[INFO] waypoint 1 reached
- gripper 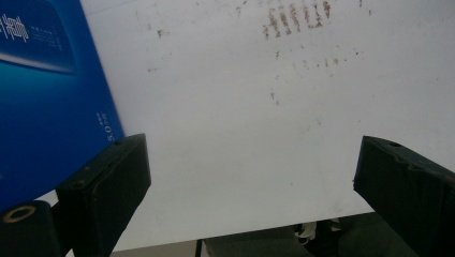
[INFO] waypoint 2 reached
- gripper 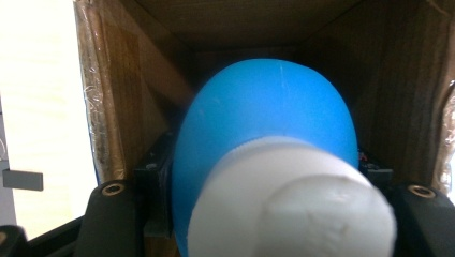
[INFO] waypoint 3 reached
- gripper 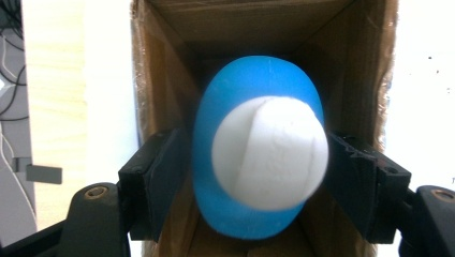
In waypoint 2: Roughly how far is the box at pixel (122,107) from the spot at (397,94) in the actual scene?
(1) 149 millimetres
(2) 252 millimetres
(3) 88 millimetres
(3)
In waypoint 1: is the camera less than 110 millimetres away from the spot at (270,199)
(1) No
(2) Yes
(1)
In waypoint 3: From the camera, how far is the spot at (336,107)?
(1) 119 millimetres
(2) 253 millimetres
(1)
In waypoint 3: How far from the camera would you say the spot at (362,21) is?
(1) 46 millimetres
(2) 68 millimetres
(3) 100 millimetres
(3)
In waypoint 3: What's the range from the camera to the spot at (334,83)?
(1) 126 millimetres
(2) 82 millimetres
(1)
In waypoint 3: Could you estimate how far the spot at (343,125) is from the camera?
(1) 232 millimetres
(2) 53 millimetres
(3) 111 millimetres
(3)
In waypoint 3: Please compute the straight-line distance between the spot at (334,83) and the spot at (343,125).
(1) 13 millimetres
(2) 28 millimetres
(2)
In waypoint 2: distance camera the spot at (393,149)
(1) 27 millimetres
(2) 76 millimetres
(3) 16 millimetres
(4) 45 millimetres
(2)
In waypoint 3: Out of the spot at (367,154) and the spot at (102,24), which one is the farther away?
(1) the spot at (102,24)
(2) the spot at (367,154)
(1)
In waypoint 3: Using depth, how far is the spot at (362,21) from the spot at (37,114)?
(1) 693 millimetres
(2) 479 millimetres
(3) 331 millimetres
(3)
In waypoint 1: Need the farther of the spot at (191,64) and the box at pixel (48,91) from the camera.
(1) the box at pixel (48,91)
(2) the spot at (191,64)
(2)
